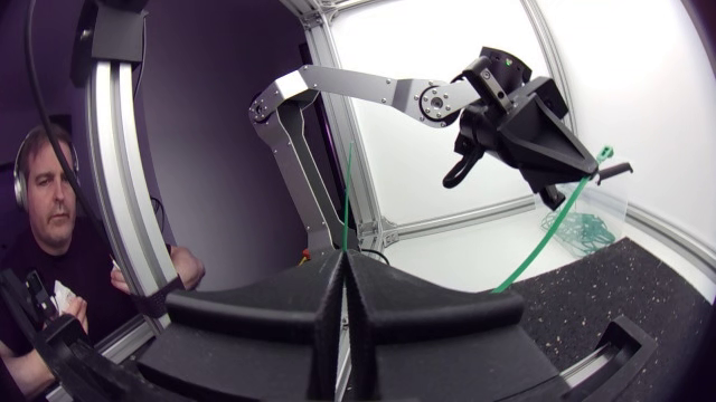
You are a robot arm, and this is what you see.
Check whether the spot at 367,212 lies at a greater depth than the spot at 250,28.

no

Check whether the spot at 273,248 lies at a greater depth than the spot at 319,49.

yes

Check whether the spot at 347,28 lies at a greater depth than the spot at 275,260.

no

